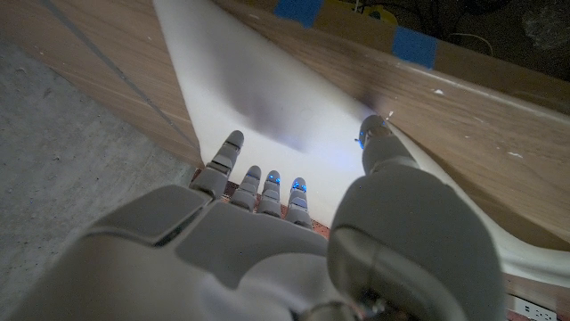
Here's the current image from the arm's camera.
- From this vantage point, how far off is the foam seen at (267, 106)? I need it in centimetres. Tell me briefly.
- Looking through the camera, the foam seen at (267, 106) is about 18.0 cm away.
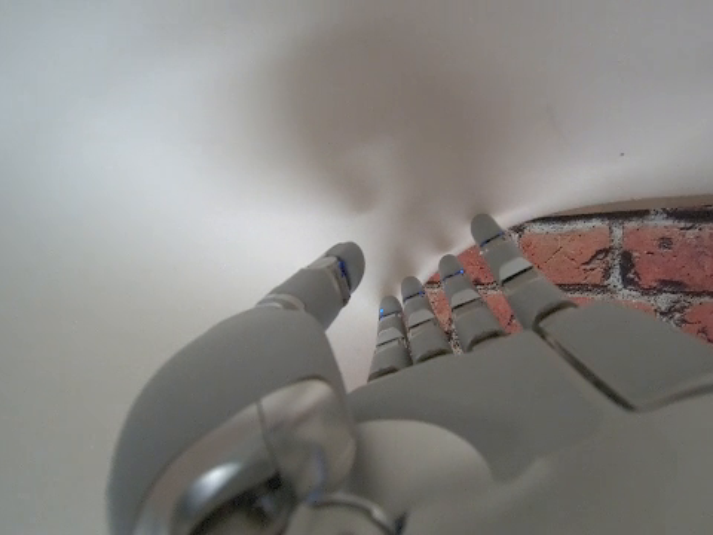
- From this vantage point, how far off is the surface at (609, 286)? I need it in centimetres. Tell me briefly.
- Looking through the camera, the surface at (609, 286) is about 31.3 cm away.
